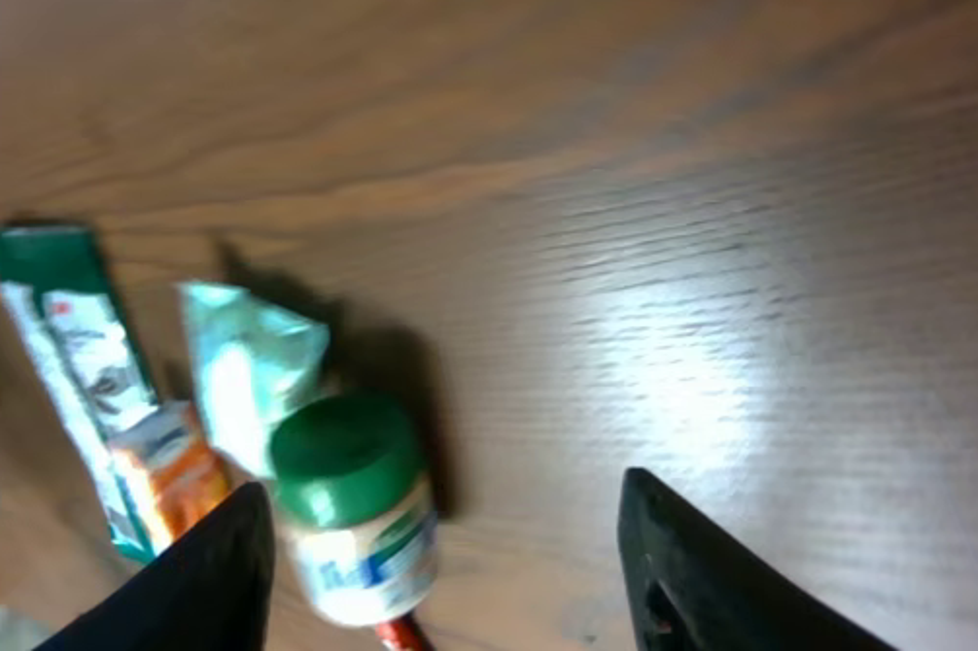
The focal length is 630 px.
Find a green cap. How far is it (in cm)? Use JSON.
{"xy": [345, 447], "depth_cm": 26.3}
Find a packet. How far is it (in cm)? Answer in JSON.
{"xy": [253, 342], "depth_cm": 29.0}
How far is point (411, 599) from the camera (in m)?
0.28
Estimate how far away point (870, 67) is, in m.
0.16
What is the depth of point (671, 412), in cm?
22.8
